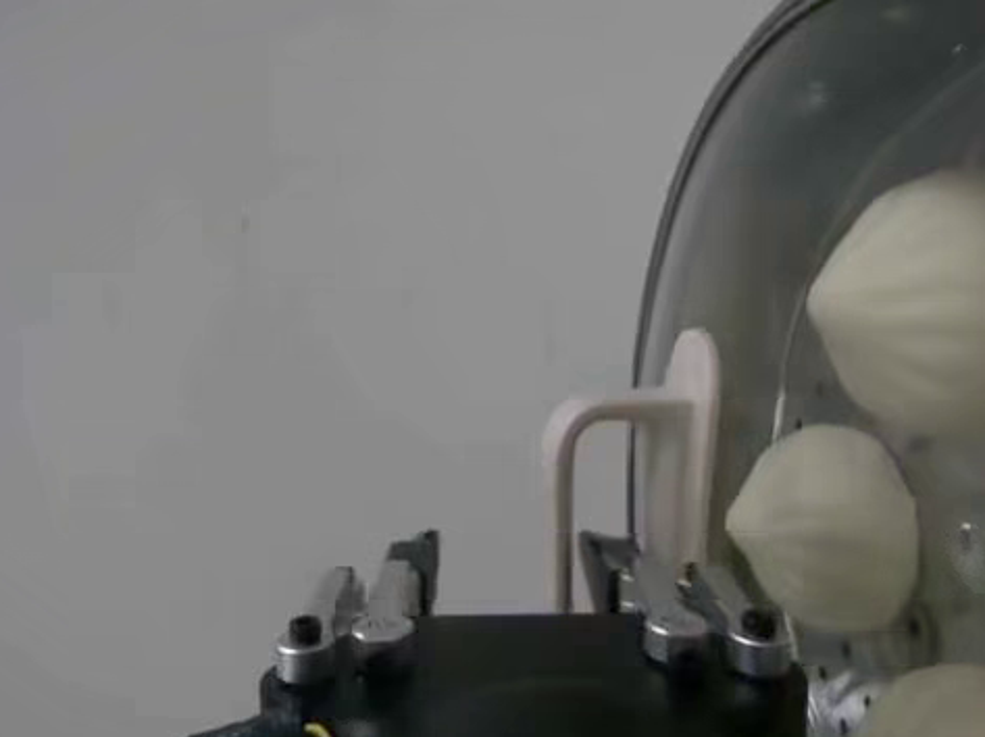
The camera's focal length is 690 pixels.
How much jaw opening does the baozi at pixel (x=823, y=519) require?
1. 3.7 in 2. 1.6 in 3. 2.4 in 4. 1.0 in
3. 2.4 in

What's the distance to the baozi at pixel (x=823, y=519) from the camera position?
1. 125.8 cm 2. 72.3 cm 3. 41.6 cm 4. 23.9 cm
4. 23.9 cm

